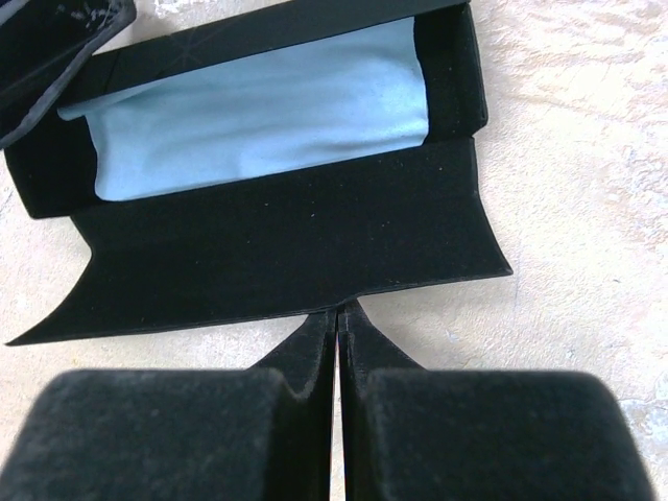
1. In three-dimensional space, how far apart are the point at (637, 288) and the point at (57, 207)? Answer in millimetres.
229 millimetres
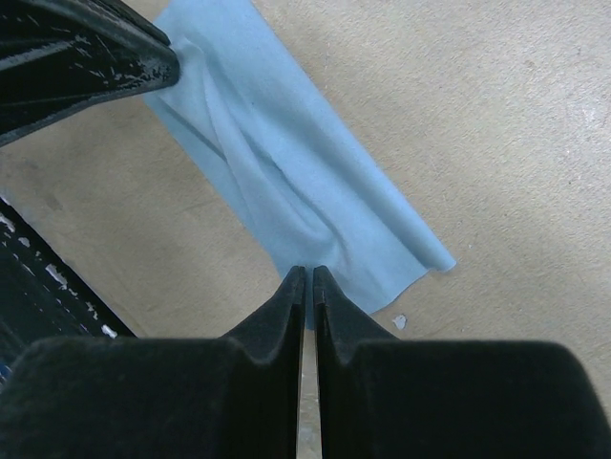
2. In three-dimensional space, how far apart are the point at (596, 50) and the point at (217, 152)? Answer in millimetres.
138 millimetres
